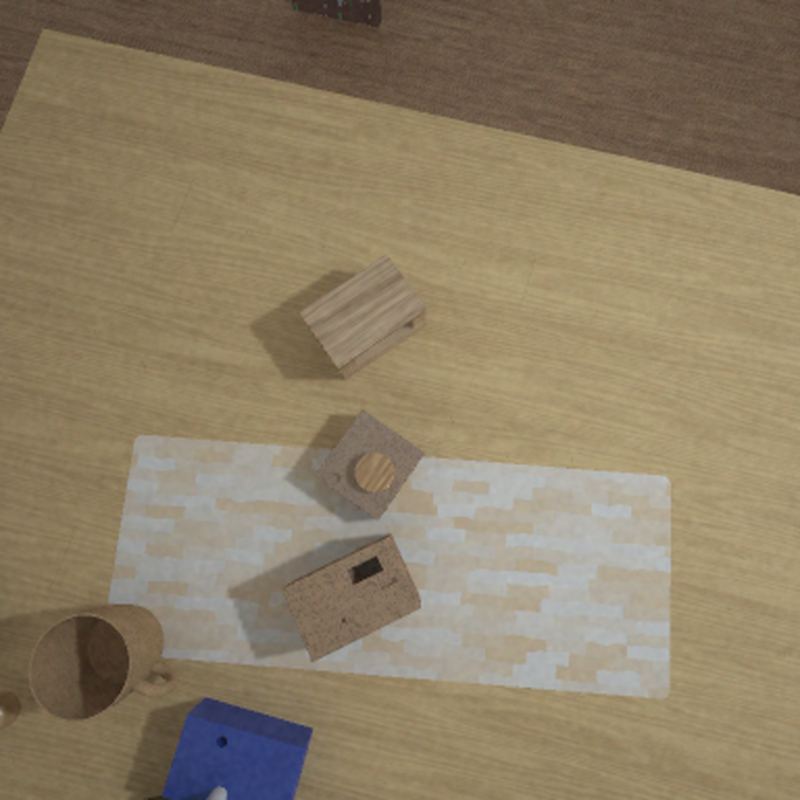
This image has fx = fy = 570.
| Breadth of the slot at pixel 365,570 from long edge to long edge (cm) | 1.4 |
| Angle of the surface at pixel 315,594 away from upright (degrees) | 90 |
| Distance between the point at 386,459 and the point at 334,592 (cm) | 12.1 |
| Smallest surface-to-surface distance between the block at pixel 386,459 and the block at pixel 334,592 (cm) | 1.7 |
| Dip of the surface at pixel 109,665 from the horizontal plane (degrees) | 1 |
